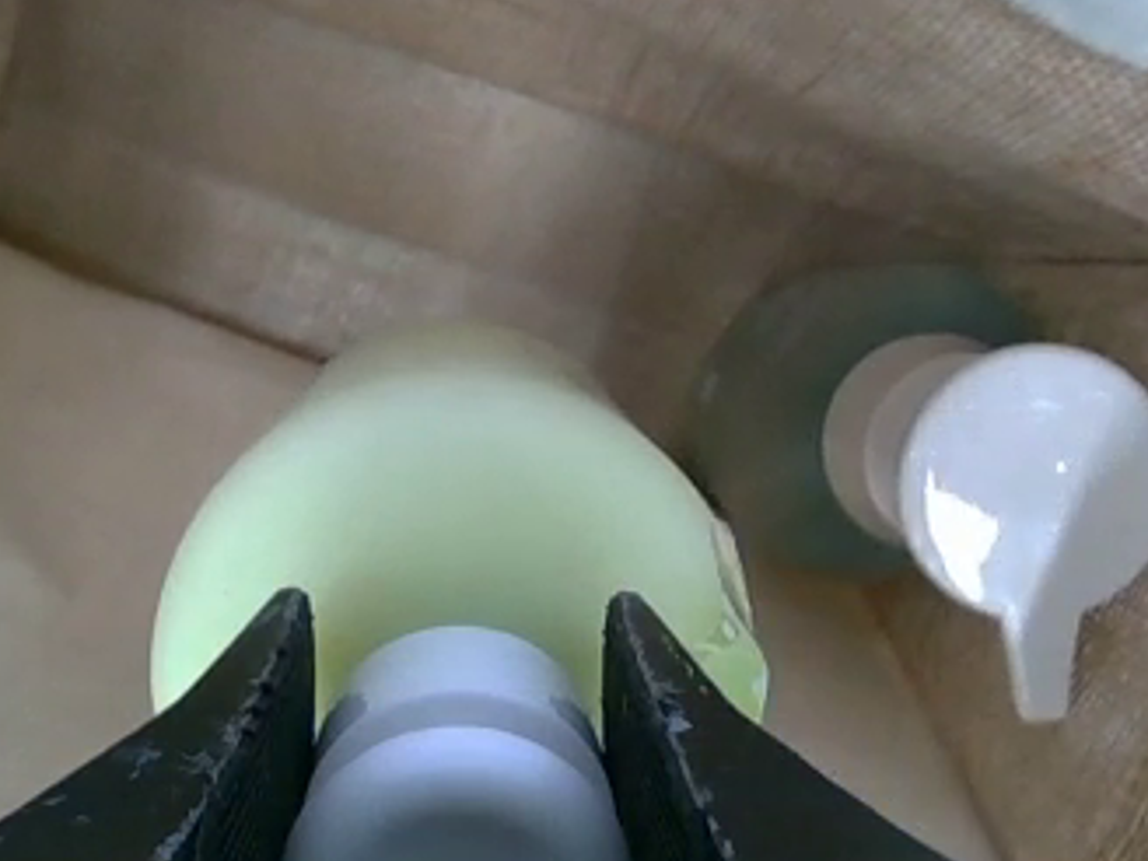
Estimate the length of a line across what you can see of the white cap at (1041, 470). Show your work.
Actual span: about 4.8 cm
Opposite edges: (924, 570), (1140, 387)
Span in pixels = sqrt((1140 - 924)^2 + (570 - 387)^2) = 283 px
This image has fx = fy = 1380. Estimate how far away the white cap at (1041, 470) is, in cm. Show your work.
Depth = focal length * actual span / span in pixels = 1380 * 4.8 / 283 = 23.4 cm
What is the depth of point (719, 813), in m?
0.086
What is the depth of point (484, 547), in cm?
16.4
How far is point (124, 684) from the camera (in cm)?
31.3
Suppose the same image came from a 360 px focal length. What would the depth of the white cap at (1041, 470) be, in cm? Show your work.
Depth = focal length * actual span / span in pixels = 360 * 4.8 / 283 = 6.1 cm
